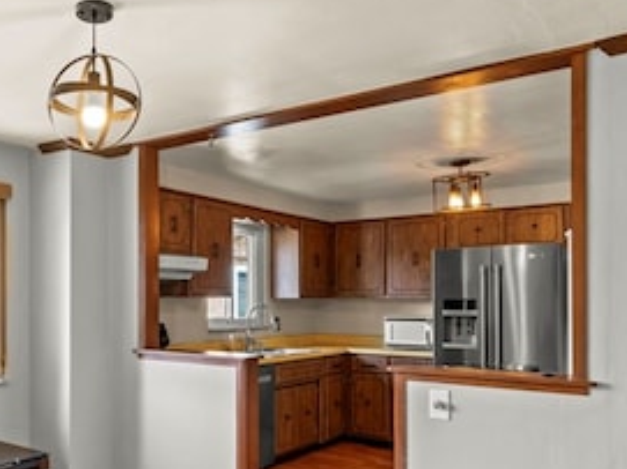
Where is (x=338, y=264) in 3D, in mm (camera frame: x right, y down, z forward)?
(216, 310, 7582)

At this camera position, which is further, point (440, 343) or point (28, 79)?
point (440, 343)

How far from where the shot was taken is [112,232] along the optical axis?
4437 millimetres

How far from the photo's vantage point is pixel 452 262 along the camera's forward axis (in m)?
4.67

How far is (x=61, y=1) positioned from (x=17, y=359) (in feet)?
8.40

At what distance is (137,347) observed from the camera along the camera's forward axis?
4.31m

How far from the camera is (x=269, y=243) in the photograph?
7028mm

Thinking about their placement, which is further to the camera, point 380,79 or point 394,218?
point 394,218

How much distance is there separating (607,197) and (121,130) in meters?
1.80

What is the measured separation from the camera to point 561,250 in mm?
4034

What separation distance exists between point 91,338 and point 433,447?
207 centimetres

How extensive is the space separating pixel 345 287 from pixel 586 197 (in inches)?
178

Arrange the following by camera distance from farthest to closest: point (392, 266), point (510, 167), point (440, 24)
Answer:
point (392, 266) → point (510, 167) → point (440, 24)

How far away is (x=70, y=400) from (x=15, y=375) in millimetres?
422

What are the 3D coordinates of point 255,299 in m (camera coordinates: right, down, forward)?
(-0.54, 0.59, 6.87)

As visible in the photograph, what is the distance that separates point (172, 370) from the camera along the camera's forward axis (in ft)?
13.7

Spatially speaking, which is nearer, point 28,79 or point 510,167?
point 28,79

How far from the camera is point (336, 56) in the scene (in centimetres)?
310

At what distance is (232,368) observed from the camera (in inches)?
155

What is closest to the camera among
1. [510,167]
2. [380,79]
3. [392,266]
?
[380,79]

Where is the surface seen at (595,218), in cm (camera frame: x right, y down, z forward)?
(102, -4, 307)

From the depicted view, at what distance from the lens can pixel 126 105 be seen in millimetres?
2441

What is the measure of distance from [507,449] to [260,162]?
2913mm
